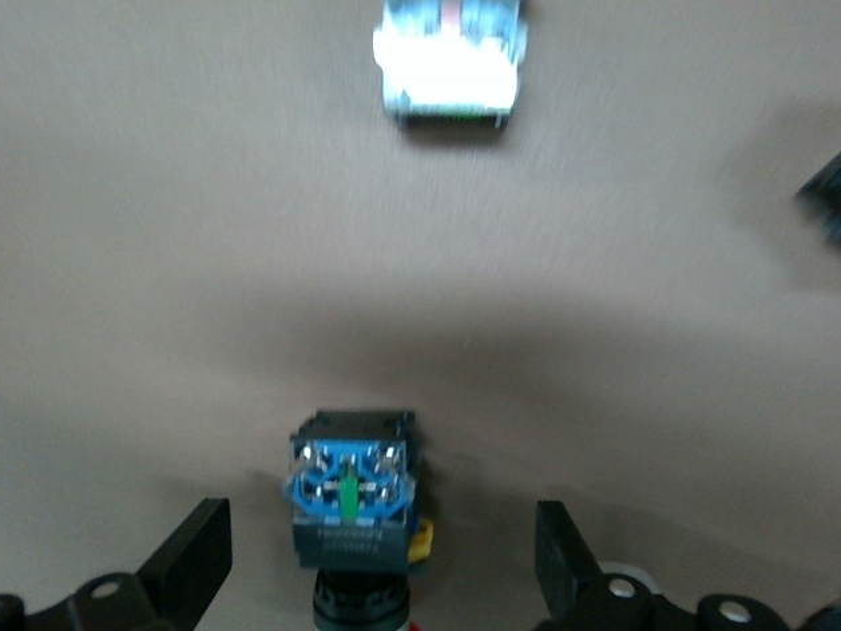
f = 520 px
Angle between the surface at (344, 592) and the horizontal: 18°
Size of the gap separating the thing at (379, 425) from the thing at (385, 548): 0.016 m
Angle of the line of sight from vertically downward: 9°
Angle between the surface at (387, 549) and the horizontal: 3°
